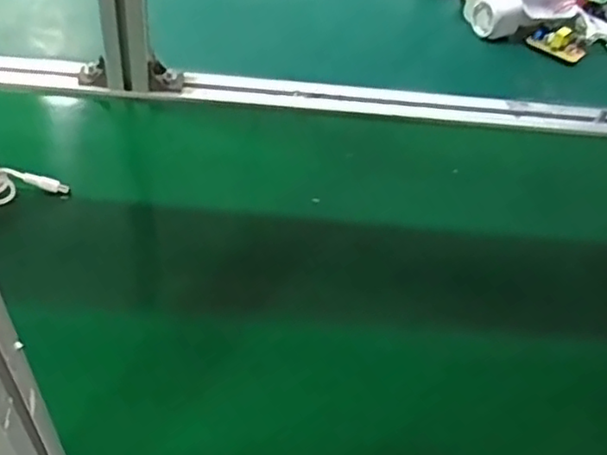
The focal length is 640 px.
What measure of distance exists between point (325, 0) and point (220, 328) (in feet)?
1.946

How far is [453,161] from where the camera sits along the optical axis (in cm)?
65.4

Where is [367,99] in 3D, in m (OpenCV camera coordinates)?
(0.062, -0.126, 0.688)

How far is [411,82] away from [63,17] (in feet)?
1.453

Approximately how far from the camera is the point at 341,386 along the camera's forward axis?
48.5 cm

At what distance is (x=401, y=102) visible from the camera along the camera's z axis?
681 mm

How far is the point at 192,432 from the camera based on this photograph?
0.500 metres

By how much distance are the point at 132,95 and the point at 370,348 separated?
35.2 cm

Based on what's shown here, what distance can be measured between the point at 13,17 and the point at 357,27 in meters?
0.448

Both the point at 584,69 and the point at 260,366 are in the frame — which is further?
the point at 584,69

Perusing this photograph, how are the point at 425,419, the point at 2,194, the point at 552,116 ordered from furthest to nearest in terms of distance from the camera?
the point at 552,116
the point at 2,194
the point at 425,419

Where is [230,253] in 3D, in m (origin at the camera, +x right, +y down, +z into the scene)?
(-0.061, 0.023, 0.526)

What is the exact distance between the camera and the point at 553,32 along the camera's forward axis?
0.809 meters

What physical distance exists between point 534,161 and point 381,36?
26.7 cm

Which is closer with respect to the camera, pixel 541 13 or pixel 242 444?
pixel 242 444

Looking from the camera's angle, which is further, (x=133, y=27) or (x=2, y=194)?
(x=133, y=27)

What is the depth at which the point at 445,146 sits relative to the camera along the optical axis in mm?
652

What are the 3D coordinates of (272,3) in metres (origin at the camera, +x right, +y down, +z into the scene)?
(-0.049, -0.315, 0.980)

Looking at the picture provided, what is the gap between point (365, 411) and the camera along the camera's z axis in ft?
1.570

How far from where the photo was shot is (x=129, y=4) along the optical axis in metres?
0.593

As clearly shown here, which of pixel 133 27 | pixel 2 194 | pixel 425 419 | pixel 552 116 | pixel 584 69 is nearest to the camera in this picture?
pixel 425 419

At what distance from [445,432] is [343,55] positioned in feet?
2.111

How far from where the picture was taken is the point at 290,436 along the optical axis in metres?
0.494
